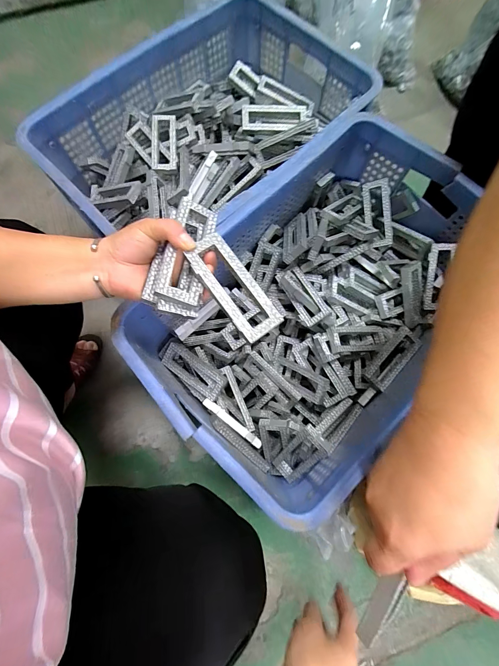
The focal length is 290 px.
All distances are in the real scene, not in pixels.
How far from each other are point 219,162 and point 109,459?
2.025 feet

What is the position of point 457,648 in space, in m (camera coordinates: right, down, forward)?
(0.369, 0.559, 0.518)

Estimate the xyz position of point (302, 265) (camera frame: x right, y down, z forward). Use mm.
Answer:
(89, -114, 493)

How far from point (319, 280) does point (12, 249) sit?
42.6cm

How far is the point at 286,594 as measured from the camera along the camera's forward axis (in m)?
0.54

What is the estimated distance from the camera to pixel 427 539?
0.17 meters

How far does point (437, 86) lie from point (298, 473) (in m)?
1.11

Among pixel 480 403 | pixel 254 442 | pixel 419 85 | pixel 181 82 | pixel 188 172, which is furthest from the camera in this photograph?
pixel 419 85

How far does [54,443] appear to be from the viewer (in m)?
0.25

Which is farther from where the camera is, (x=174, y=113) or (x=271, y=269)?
(x=174, y=113)

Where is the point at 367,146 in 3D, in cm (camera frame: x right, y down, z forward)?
(20.2, -32.0, 50.1)

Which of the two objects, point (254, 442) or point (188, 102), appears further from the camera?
point (188, 102)

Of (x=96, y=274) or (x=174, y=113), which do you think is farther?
(x=174, y=113)

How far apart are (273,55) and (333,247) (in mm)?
455

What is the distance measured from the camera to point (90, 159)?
0.55 metres

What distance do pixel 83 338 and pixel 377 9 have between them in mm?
976

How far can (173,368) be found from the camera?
1.600 ft

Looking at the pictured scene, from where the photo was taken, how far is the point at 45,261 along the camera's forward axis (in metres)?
0.28

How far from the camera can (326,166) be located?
489 millimetres

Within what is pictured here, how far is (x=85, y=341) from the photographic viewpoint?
0.65 meters

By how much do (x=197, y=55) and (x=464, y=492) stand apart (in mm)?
796

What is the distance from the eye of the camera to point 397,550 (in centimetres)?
17.6

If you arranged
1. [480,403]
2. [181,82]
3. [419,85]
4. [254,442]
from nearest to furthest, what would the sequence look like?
[480,403], [254,442], [181,82], [419,85]
